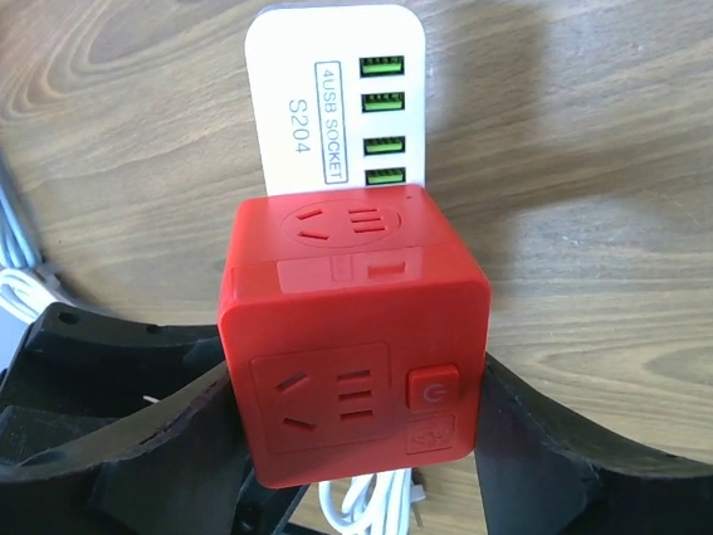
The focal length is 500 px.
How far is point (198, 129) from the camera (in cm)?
28.9
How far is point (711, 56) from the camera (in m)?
0.160
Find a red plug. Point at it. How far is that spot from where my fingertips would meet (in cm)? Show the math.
Where the fingertips would meet: at (362, 364), depth ≈ 14.9 cm
Red plug: at (353, 315), depth ≈ 10.8 cm
Forward = object depth - fingertip depth = 10.8 - 14.9 = -4.1 cm
Right of the fingertips ≈ 0.0 cm
Down from the fingertips ≈ -1.6 cm
Straight-line distance = sqrt(forward^2 + right^2 + down^2) = sqrt((-4.1)^2 + 0.0^2 + (-1.6)^2) = 4.4 cm
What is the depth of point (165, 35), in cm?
27.1
